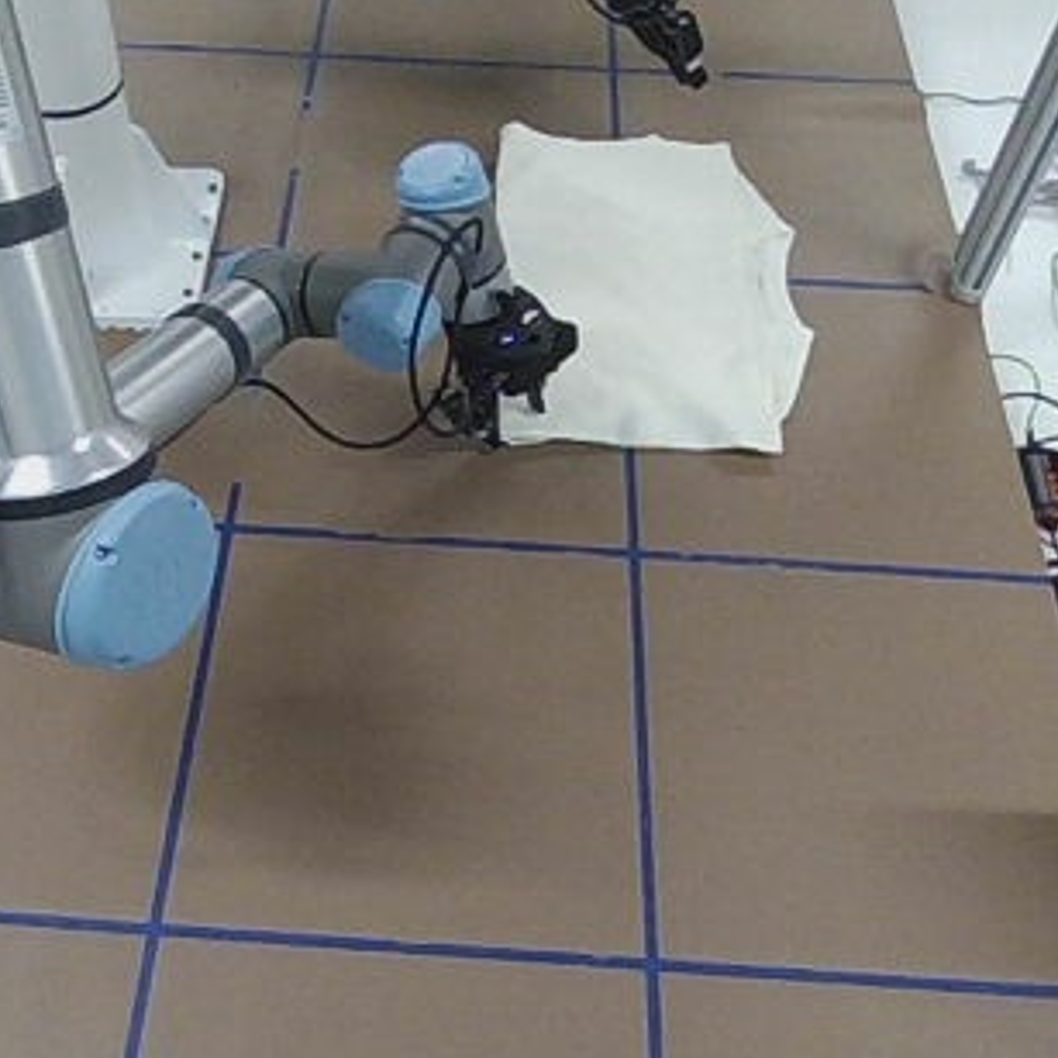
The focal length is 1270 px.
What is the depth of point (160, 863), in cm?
105.9
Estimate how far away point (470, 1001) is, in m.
0.997
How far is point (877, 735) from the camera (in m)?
1.129
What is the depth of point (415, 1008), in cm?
98.9
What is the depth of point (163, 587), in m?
0.765
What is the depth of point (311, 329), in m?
1.081
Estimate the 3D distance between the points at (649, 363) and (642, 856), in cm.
56.1
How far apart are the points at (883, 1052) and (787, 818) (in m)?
0.197
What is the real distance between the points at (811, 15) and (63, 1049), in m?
1.637
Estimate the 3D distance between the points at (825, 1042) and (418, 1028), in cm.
31.2
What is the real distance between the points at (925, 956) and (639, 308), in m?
0.747
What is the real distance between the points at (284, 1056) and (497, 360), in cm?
60.9
